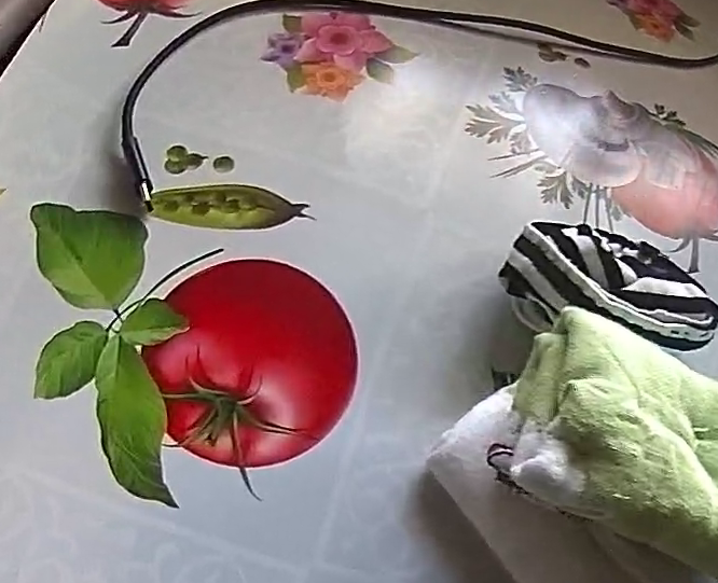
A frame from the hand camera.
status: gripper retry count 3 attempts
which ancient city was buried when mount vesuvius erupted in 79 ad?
pompeii was buried by that eruption.
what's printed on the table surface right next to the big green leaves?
there's a big red tomato printed there.
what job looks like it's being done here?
probably sorting or tidying small fabric items
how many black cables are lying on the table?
there's one black cable.
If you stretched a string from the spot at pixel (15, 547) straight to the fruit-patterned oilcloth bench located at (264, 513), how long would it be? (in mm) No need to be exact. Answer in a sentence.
The vector from the spot at pixel (15, 547) to the fruit-patterned oilcloth bench located at (264, 513) has a length of 82 mm.
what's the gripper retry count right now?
it's at 3 attempts.
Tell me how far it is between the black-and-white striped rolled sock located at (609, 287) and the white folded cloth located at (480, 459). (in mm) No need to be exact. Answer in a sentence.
Measured point to point, the black-and-white striped rolled sock located at (609, 287) and the white folded cloth located at (480, 459) are 72 mm apart.
